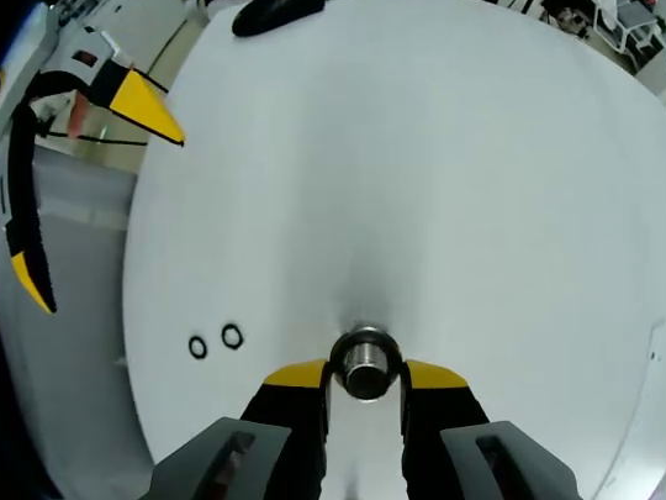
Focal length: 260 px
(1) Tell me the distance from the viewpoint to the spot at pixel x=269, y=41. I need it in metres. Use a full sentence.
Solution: The spot at pixel x=269, y=41 lies at roughly 0.207 metres from the camera.
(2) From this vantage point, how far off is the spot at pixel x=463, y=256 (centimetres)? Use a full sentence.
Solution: Relative to the camera, the spot at pixel x=463, y=256 sits at a depth of 15.6 centimetres.
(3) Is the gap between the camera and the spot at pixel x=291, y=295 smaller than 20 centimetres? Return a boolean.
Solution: true
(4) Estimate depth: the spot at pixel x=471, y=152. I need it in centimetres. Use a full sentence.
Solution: The depth of the spot at pixel x=471, y=152 is 16.4 centimetres.
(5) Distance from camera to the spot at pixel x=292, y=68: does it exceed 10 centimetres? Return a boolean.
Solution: true
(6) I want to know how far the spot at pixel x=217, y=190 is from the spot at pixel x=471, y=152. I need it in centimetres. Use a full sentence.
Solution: The spot at pixel x=217, y=190 and the spot at pixel x=471, y=152 are 19.4 centimetres apart.
